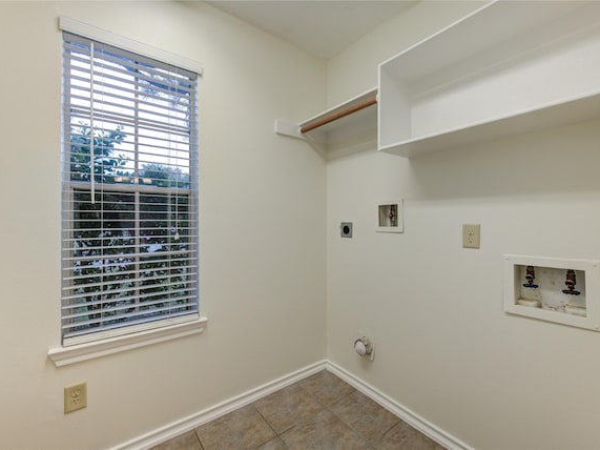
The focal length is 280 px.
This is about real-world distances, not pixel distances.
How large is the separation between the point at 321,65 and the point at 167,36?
113 cm

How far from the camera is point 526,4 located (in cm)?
102

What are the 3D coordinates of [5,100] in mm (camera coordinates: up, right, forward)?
(505, -1192, 1177)

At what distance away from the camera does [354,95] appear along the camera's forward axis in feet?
6.56

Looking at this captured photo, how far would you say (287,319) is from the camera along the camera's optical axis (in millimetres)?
2026

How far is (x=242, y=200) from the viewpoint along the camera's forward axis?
1.80m

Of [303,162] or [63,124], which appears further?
[303,162]

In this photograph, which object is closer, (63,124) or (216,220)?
(63,124)

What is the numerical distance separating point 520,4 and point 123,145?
1793 millimetres

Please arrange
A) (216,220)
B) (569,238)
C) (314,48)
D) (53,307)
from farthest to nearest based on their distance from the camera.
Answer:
(314,48) → (216,220) → (53,307) → (569,238)

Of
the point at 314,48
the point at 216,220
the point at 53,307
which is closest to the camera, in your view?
the point at 53,307

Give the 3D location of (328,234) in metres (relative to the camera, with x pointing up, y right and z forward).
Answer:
(-0.08, 0.23, 2.24)

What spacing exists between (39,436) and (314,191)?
6.36ft

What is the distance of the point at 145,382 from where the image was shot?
4.89 ft

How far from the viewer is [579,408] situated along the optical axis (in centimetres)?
107

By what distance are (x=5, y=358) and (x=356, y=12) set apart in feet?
8.07

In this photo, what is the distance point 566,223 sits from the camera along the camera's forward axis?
42.8 inches

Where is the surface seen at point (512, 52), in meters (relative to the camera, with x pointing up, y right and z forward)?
(0.75, 0.93, 1.21)

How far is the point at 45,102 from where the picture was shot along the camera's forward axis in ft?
4.10

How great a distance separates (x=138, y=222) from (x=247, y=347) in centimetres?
101

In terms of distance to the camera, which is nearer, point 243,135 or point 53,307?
point 53,307

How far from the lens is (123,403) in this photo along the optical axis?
4.69 ft

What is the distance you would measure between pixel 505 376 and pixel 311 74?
7.26 ft
